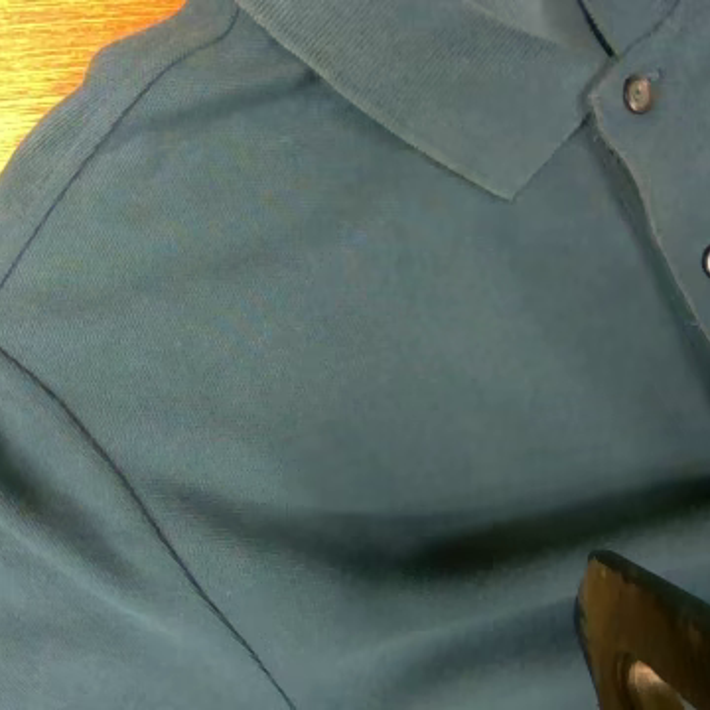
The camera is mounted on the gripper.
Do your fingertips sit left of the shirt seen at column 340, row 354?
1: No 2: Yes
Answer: 2
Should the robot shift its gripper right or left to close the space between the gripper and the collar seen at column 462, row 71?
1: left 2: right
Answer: 2
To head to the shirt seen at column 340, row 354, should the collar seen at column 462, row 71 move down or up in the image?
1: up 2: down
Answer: 2
